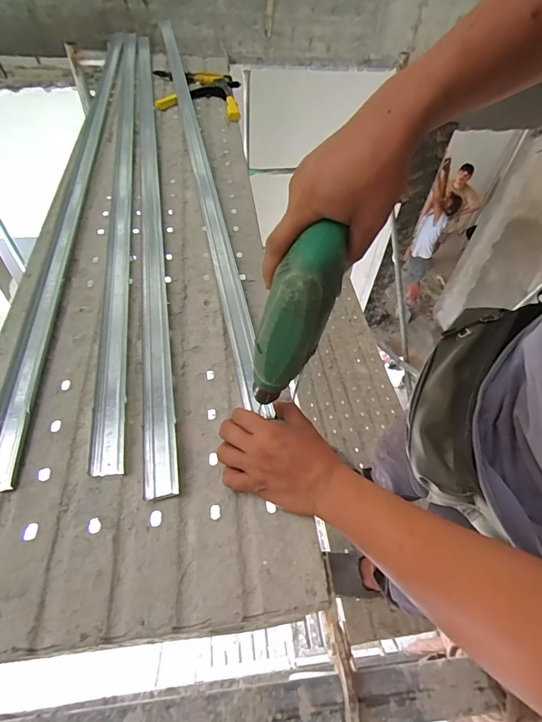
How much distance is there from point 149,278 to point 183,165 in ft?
1.230

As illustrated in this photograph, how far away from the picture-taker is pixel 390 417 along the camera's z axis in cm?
144.4

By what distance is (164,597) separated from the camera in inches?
14.39

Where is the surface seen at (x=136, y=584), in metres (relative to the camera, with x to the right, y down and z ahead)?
(-0.129, 0.214, 0.372)

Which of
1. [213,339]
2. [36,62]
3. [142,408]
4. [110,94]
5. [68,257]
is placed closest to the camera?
[142,408]

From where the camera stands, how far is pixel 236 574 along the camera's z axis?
14.94 inches

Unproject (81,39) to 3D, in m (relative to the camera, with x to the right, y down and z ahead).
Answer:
(-0.750, -1.276, 1.542)

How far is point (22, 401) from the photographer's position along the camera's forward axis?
0.485 m

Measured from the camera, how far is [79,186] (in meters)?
0.779

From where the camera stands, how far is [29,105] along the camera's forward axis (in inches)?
58.06

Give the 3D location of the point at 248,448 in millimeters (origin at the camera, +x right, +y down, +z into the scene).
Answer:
(-24, 94, 415)

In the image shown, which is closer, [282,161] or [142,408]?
[142,408]

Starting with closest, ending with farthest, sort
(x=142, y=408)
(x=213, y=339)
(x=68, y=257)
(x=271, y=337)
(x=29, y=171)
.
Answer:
(x=271, y=337), (x=142, y=408), (x=213, y=339), (x=68, y=257), (x=29, y=171)

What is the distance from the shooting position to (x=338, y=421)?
142.8 cm

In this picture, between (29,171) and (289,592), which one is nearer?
(289,592)

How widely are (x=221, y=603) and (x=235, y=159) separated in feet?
2.901

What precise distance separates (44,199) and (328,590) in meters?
2.112

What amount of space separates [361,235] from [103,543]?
38.4 cm

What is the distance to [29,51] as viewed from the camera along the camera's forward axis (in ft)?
5.118

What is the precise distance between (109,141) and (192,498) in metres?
0.883

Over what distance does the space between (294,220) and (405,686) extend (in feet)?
1.329

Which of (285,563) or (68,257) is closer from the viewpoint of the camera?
(285,563)

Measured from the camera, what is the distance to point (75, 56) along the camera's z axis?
1220 mm
